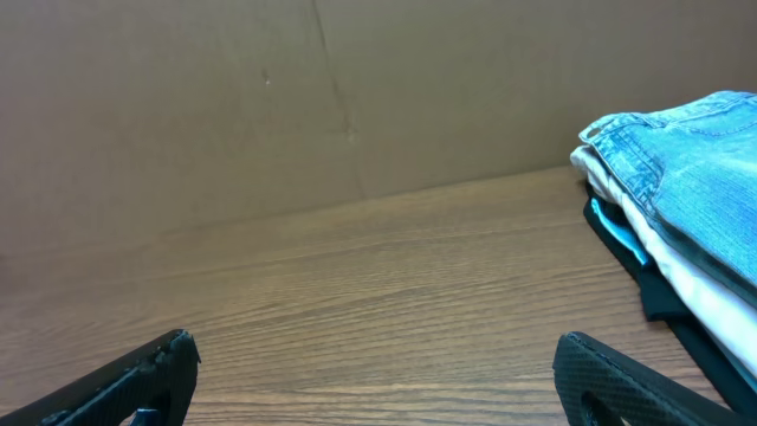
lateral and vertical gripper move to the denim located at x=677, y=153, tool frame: right 280 mm, then down 26 mm
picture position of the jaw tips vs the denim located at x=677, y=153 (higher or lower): lower
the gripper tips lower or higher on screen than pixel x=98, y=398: higher
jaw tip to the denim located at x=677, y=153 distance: 393 mm
